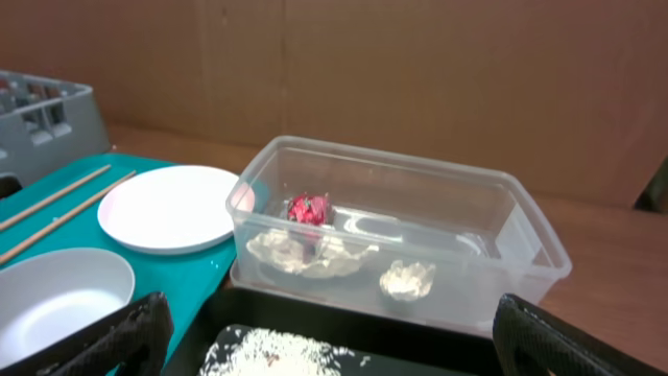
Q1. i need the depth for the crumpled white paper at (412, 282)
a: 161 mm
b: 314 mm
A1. b: 314 mm

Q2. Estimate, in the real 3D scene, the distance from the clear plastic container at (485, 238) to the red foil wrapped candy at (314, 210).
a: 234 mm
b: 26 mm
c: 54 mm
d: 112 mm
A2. a: 234 mm

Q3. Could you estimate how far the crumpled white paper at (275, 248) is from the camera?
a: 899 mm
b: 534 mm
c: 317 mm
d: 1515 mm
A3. c: 317 mm

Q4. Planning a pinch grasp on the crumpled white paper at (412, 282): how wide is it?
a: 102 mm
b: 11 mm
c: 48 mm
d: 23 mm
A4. c: 48 mm

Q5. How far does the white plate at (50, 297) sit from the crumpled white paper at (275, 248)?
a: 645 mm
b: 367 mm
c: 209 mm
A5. c: 209 mm

